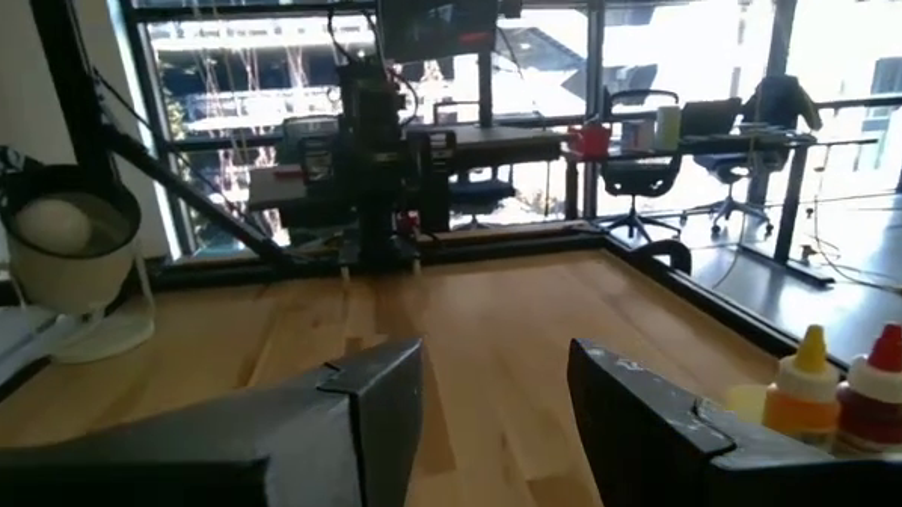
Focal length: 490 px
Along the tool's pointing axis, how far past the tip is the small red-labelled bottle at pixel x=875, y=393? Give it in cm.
I'd say 12.5 cm.
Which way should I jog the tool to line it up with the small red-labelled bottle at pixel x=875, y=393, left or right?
Right.
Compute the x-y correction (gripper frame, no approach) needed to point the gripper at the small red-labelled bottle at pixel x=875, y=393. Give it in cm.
You'd move 21.2 cm to the right and 9.6 cm down.
